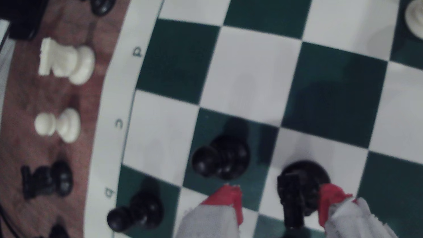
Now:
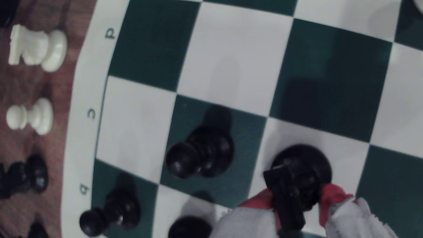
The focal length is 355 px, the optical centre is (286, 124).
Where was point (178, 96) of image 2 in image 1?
[201, 109]
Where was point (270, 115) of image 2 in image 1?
[282, 125]
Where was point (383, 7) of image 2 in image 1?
[380, 30]
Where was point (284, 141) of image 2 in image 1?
[294, 149]
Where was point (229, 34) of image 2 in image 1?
[246, 55]
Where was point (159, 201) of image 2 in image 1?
[181, 203]
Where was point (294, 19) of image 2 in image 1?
[303, 42]
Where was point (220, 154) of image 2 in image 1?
[238, 159]
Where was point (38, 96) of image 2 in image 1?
[65, 106]
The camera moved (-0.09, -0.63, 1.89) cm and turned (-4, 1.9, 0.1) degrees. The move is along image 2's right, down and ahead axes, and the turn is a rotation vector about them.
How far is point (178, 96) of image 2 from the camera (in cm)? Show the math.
Match in image 1: (201, 109)
Lens distortion: too large to triangulate
Depth ~ 13.1 cm
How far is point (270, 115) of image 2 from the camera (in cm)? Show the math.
Match in image 1: (282, 125)
Lens distortion: small
Corrected for the turn = (282, 125) rotated by (4, -1.9, -0.1) degrees = (270, 100)
Disparity in y = 100 - 115 = -15 px
Pixels from centre = 100 - 124 = -24 px
Depth = (focal length * move down - pixels from centre * move ahead) / disparity = (355 * (-0.63) - (-24) * 1.89) / (-15) = (-223.65 - (-45.36)) / (-15) = -178.29 / (-15) = 11.9 cm
